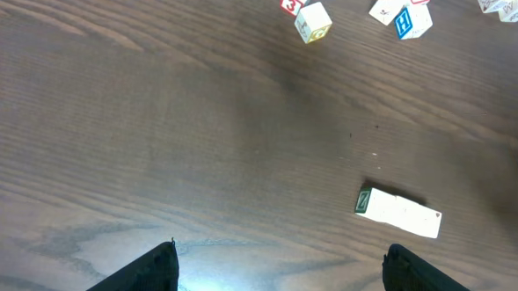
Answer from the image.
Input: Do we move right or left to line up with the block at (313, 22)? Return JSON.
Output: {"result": "right"}
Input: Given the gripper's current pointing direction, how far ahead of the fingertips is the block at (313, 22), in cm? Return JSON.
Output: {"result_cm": 29.4}
